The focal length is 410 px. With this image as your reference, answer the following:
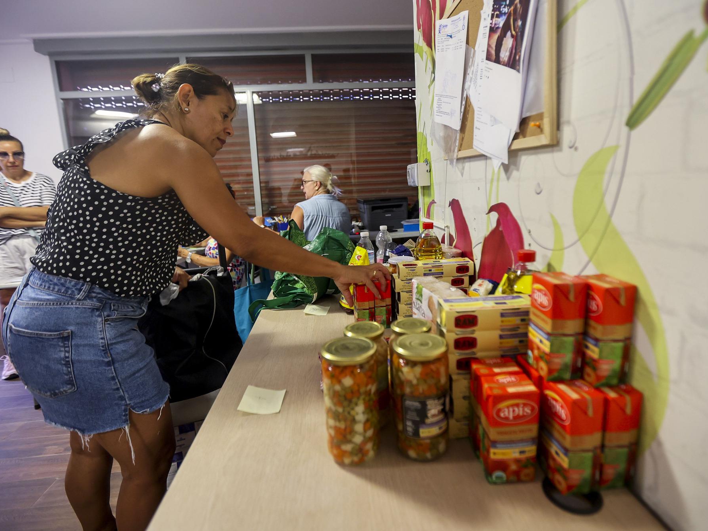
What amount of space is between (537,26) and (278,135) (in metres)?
4.31

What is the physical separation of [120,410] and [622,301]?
1.16 meters

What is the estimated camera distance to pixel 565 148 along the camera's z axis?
2.74ft

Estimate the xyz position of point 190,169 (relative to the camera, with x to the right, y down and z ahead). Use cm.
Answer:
(-40, -23, 102)

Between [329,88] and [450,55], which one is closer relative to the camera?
[450,55]

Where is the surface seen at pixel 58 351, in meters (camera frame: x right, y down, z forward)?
(-0.75, 0.22, 1.04)

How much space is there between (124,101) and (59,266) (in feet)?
14.7

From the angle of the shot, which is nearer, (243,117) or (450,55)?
(450,55)

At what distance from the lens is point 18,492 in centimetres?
193

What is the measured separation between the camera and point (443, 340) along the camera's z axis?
0.74 meters

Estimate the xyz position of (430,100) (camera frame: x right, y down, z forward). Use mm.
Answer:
(347, -748, 1879)

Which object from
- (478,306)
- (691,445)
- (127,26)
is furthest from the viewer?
(127,26)

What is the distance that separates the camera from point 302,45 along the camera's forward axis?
451 cm

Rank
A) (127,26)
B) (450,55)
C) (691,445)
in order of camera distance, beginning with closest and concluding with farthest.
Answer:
(691,445)
(450,55)
(127,26)

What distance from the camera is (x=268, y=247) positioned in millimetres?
1113

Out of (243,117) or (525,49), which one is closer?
(525,49)

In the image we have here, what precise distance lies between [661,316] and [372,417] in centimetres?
49

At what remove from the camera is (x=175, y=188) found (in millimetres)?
1033

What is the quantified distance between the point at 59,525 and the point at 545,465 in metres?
2.01

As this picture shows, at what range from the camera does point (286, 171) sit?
4954 millimetres

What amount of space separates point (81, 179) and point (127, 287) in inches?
11.7

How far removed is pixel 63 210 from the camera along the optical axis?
1070mm

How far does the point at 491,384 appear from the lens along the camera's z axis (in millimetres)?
690
